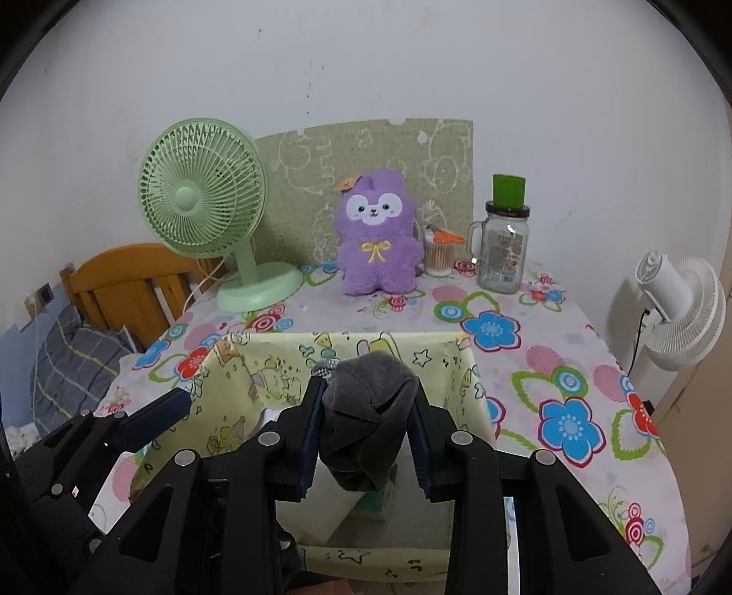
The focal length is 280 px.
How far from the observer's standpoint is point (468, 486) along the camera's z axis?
5.6cm

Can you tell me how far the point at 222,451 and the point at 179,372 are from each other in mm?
206

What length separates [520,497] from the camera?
0.198 ft

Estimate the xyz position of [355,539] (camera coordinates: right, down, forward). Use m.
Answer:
(-0.006, 0.155, 0.148)

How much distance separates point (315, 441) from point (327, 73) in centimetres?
56.3

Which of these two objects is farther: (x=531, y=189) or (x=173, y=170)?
(x=531, y=189)

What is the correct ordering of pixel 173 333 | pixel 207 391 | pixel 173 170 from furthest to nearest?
1. pixel 173 333
2. pixel 173 170
3. pixel 207 391

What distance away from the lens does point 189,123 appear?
0.255 m

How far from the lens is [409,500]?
0.173 m

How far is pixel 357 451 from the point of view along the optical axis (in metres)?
0.093

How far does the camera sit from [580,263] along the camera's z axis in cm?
50.2

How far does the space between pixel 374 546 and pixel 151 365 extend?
0.395 meters

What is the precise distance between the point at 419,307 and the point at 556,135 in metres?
0.453

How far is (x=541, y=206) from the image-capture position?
459mm

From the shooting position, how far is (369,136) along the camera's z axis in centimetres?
44.1

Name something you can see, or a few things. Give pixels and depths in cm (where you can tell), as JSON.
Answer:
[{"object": "box", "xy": [347, 341], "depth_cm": 20.2}, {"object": "white floor fan", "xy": [682, 307]}, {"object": "rolled dark grey sock", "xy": [366, 412], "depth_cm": 9.3}]

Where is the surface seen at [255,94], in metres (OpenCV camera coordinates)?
(-0.211, -0.429, 0.397)

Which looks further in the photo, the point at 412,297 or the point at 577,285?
the point at 577,285
